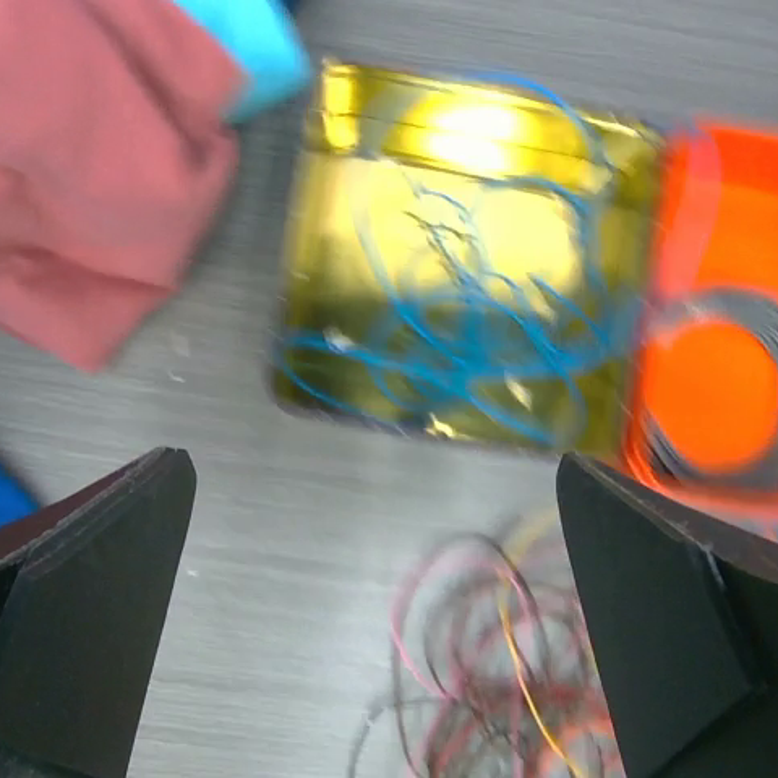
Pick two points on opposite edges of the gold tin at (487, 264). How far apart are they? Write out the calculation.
Physical span ≈ 17.5 cm
Edges: (287, 233), (641, 288)
Span in the image = √((641 - 287)² + (288 - 233)²) = 358 px
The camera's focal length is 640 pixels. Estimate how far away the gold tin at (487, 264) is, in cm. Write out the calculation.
Distance = focal length · physical span / span in the image = 640 · 17.5 / 358 = 31.3 cm
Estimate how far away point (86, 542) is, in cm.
9.6
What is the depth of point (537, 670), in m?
0.337
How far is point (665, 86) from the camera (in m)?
0.369
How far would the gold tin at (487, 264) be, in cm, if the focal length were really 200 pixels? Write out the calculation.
Distance = focal length · physical span / span in the image = 200 · 17.5 / 358 = 9.8 cm
